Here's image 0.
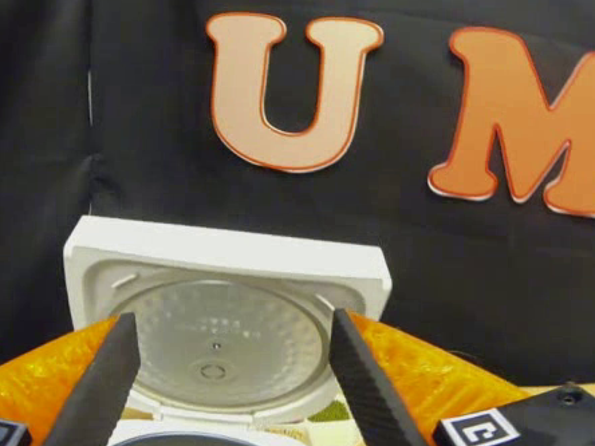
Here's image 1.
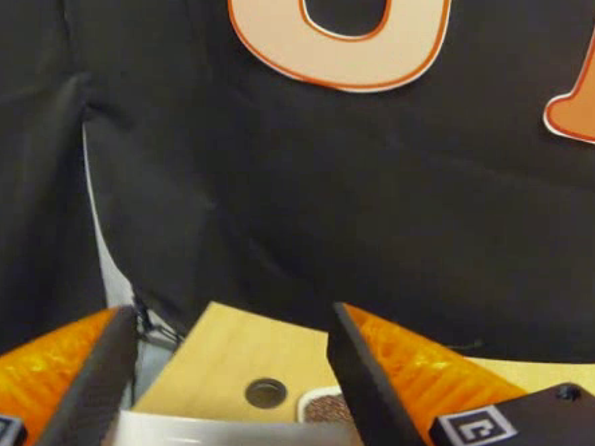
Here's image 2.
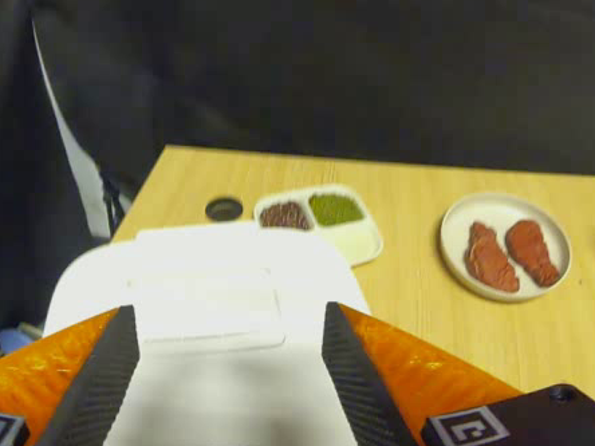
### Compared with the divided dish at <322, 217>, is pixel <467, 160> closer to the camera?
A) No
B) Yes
A)

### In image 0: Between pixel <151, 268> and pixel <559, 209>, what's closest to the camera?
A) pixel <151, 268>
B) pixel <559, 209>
A)

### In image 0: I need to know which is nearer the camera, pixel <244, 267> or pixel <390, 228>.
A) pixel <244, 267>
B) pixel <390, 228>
A)

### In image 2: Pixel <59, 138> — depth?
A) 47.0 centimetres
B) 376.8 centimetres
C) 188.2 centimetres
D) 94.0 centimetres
D)

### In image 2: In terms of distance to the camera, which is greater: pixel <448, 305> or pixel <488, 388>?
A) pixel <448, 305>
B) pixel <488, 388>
A)

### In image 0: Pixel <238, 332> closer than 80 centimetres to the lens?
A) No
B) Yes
B)

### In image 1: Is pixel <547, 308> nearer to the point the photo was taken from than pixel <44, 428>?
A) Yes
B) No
B)

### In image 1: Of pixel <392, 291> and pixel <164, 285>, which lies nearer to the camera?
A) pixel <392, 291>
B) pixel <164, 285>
A)

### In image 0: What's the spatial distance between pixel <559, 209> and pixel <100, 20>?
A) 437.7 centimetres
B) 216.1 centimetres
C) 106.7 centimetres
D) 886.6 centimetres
C)

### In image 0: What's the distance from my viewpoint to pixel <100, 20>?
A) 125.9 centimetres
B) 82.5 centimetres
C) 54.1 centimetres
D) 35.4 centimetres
B)

